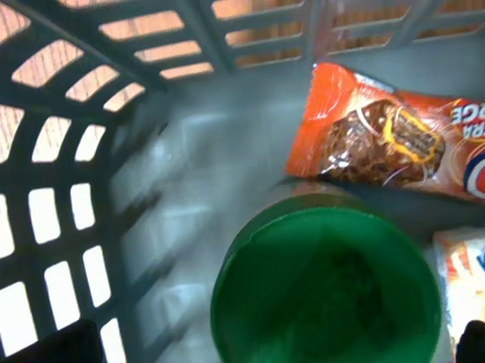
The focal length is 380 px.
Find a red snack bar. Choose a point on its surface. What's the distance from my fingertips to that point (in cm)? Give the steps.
Where the fingertips would meet: at (271, 341), depth ~ 9.5 cm
Red snack bar: at (475, 150), depth ~ 16.2 cm
Ahead = object depth - fingertip depth = 16.2 - 9.5 = 6.7 cm
Right of the fingertips ~ 8.7 cm
Down from the fingertips ~ -5.9 cm
Total distance = sqrt(ahead**2 + right**2 + down**2) = sqrt(6.7**2 + 8.7**2 + (-5.9)**2) = 12.5 cm
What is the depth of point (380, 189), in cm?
18.1
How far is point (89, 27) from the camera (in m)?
0.101
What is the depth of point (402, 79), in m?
0.168
